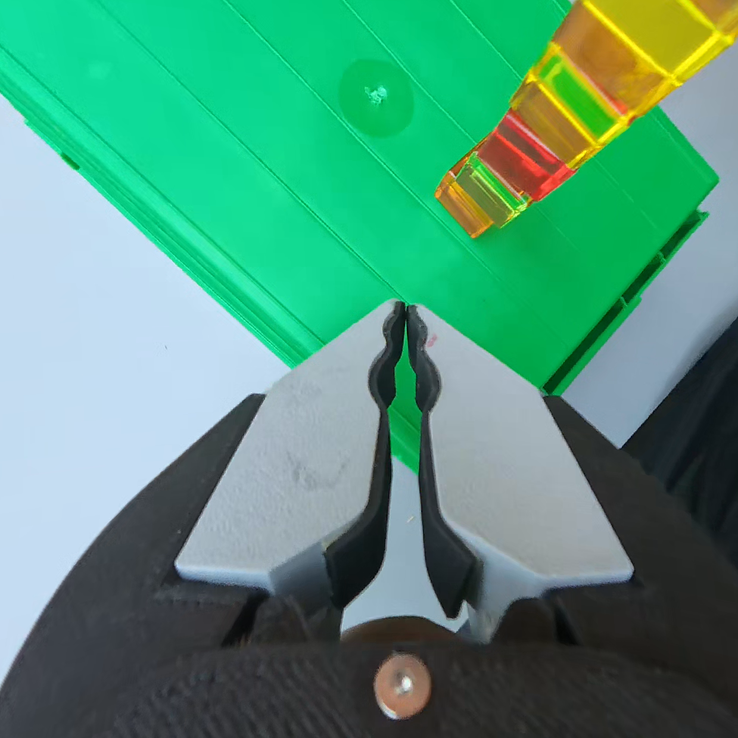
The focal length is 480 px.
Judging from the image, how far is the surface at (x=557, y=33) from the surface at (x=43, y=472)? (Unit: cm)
Approximately 30.9 cm.

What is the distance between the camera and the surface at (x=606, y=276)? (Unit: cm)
Looks like 20.1 cm.

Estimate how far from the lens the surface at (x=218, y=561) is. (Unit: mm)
Around 69 mm.

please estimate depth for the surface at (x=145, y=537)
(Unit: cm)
That's 7.3 cm.

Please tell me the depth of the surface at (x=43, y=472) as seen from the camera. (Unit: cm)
27.8 cm, roughly.

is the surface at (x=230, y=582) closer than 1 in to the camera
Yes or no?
No

